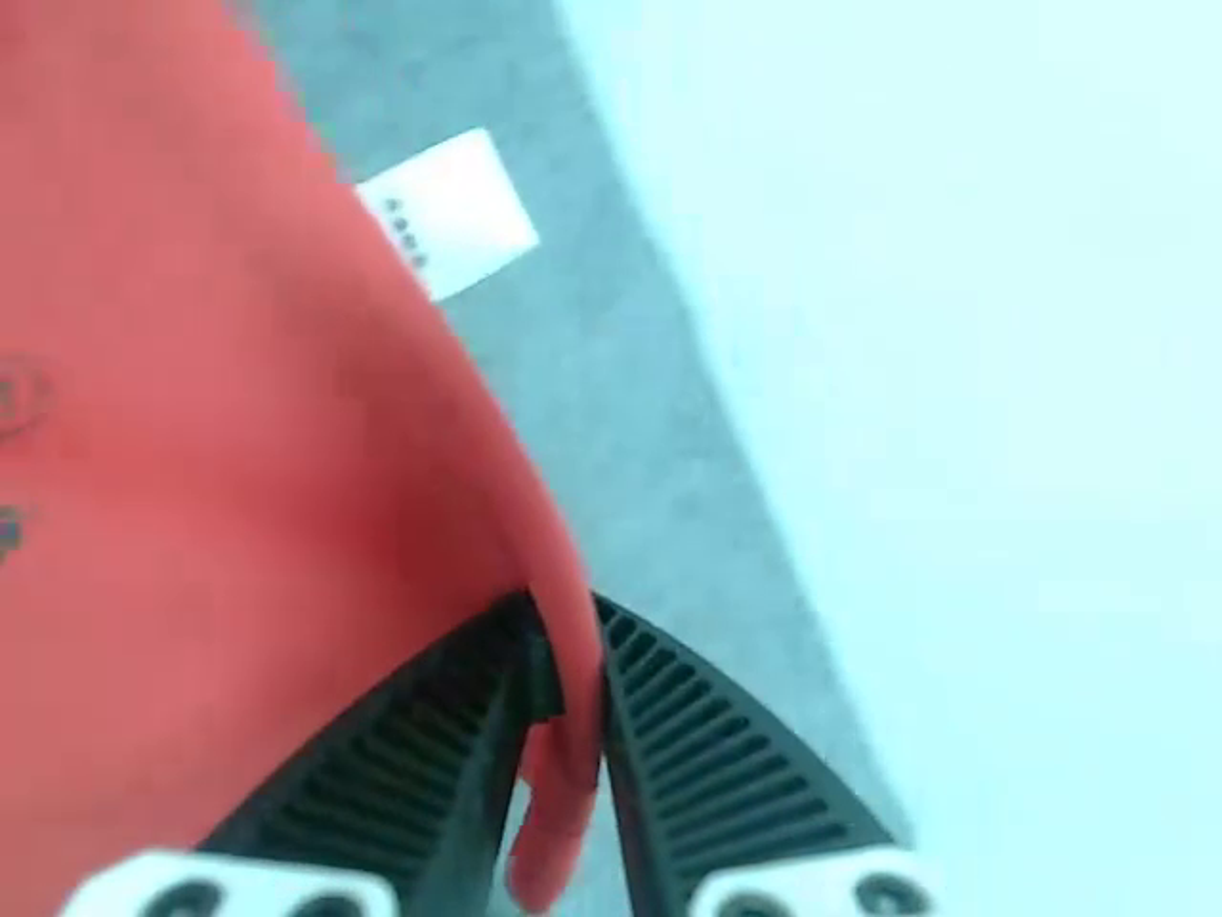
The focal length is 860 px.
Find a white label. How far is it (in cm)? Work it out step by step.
Position in the image: (449, 214)
Edges: (418, 153), (481, 279)
Apparent size = √((481 − 418)² + (279 − 153)²) = 141 px
Actual size ≈ 4.4 cm
Depth = focal length × actual size / apparent size = 860 × 4.4 / 141 = 26.8 cm
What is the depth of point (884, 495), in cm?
39.6
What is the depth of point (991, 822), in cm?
47.0
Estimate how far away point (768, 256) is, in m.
0.354
